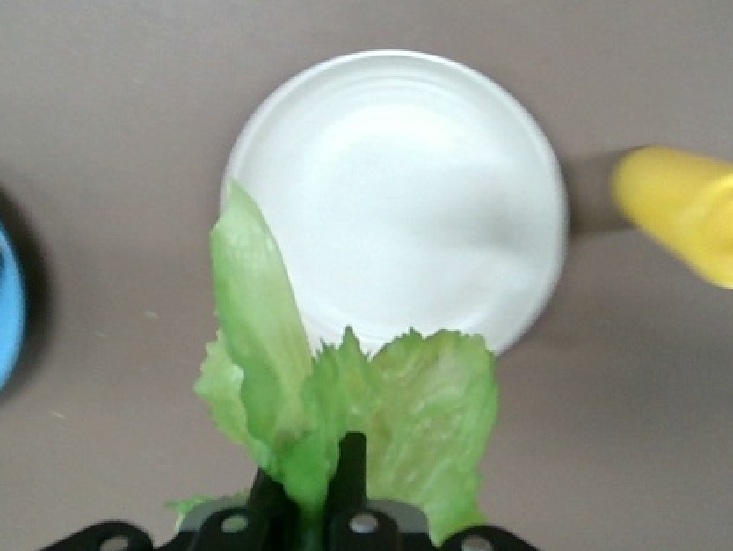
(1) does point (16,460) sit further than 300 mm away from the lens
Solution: yes
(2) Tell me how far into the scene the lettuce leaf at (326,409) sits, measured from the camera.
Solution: 154 mm
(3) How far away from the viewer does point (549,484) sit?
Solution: 460 mm
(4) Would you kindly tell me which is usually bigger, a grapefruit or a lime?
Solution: A grapefruit
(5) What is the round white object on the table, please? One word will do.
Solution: Plate
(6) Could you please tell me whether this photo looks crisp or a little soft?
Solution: A little soft
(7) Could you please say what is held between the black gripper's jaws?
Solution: Green lettuce
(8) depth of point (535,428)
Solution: 450 mm
